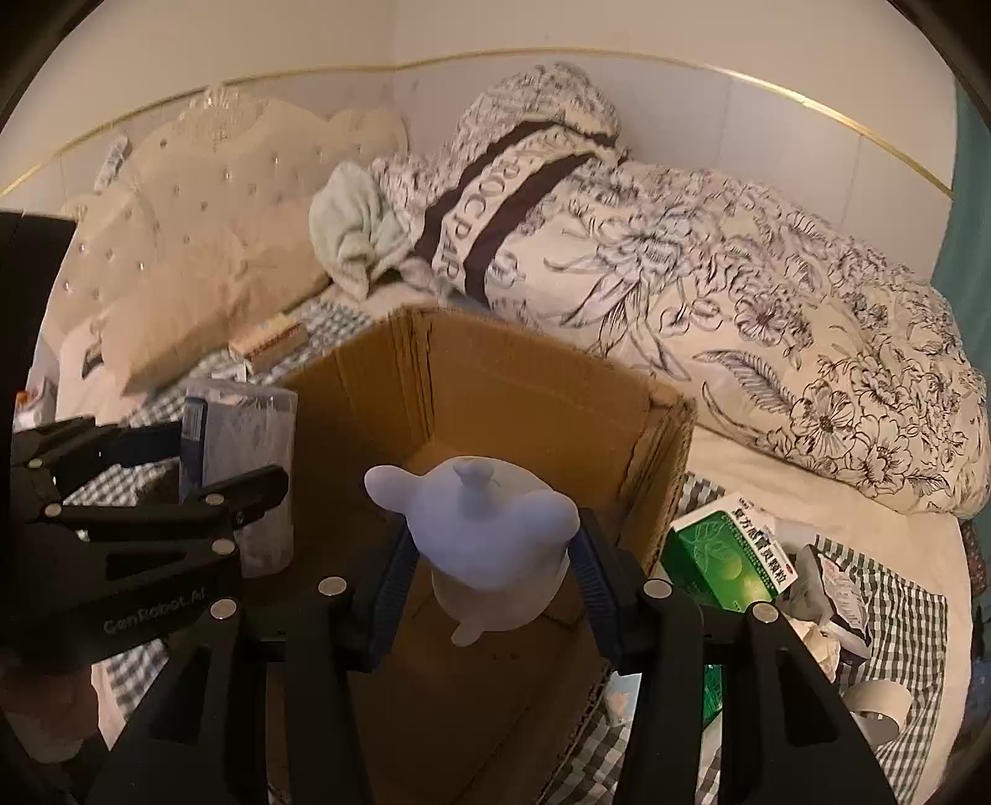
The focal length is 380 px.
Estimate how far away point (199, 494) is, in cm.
10.0
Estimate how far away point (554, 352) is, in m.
0.250
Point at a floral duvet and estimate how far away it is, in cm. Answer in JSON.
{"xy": [810, 350], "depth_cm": 32.8}
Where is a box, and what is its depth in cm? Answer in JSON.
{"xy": [476, 725], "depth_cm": 19.0}
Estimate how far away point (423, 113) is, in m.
1.197
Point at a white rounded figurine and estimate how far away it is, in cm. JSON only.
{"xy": [493, 532], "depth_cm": 9.1}
